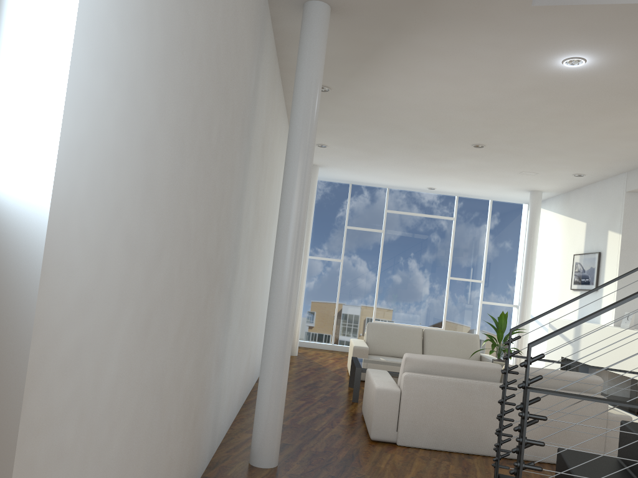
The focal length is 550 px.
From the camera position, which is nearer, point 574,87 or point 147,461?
point 147,461

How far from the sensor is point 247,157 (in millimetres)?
2829

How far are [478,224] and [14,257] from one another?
25.3 ft

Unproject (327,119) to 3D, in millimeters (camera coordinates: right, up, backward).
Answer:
(75, 1202, -4941)

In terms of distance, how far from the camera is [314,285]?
793 centimetres

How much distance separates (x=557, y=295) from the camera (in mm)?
6799

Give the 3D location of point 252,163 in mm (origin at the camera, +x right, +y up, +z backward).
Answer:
(-368, 500, -3063)

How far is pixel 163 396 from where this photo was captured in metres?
1.68

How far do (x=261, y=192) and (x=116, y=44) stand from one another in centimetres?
261

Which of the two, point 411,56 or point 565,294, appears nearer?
point 411,56

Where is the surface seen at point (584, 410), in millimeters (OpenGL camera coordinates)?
(1644, -972, -3416)

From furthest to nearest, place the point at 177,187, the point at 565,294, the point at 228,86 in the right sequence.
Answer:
the point at 565,294
the point at 228,86
the point at 177,187

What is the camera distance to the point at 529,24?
2.87 metres

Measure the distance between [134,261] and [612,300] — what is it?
548 cm

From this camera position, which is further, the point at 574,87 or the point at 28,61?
the point at 574,87

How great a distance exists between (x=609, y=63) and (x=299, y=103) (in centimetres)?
185

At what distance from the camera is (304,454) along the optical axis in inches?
120

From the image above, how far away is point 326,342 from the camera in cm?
790

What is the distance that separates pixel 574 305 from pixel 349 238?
3.09m

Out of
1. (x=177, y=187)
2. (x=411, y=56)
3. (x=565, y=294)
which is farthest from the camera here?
(x=565, y=294)

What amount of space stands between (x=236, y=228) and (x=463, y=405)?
1.81 meters

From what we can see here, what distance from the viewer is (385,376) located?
388 cm

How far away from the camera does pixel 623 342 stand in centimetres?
474
